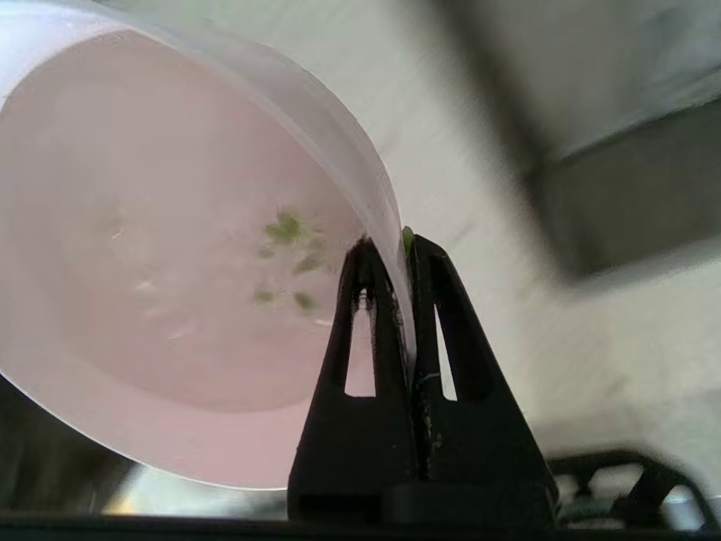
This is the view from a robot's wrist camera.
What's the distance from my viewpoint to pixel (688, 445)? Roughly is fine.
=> 35 cm.
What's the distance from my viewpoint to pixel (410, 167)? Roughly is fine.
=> 31 cm.
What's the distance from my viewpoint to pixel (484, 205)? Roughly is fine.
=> 31 cm.
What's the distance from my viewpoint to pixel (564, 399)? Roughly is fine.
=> 36 cm.
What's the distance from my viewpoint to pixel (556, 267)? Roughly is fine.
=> 32 cm.
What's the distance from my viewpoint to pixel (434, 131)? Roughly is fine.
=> 29 cm.
